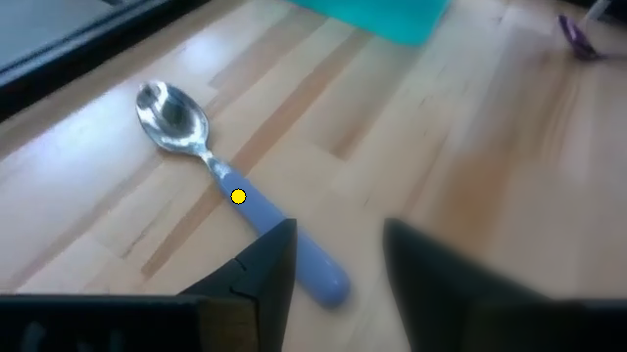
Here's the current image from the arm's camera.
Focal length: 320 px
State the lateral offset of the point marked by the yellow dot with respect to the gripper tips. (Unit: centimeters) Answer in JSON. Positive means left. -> {"left_cm": 5}
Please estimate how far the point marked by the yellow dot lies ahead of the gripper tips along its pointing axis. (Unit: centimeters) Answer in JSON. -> {"value_cm": 6}
